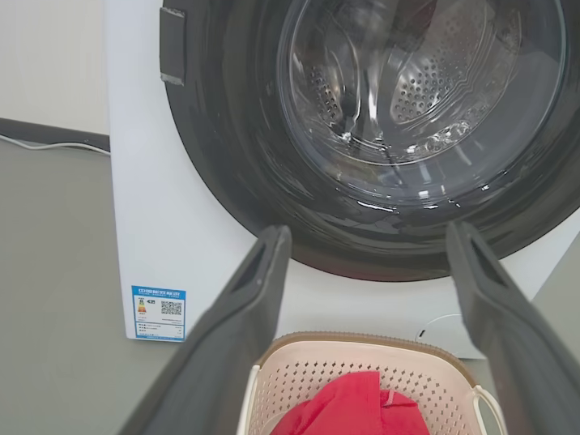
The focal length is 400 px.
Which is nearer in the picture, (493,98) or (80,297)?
(493,98)

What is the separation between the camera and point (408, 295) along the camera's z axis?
1.836 feet

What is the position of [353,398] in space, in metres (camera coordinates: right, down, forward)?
(0.080, 0.225, 0.502)

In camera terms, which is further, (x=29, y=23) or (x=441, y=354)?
(x=29, y=23)

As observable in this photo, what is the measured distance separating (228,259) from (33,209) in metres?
0.54

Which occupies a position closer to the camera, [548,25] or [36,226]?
[548,25]

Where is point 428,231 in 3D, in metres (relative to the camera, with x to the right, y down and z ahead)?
(0.167, 0.018, 0.457)

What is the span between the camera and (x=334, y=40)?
0.38 metres

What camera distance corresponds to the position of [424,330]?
2.001 ft

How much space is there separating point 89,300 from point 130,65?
0.46m

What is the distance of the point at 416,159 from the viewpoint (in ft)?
1.50

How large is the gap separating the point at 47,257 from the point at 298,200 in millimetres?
537

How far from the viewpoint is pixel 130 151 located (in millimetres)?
440

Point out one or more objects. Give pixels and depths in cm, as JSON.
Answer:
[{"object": "basket", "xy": [305, 367], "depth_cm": 52.7}]

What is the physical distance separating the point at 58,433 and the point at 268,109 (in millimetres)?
472

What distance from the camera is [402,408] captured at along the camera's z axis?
506 millimetres

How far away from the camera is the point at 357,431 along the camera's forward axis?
1.524 ft

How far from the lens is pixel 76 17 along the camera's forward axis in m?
0.91
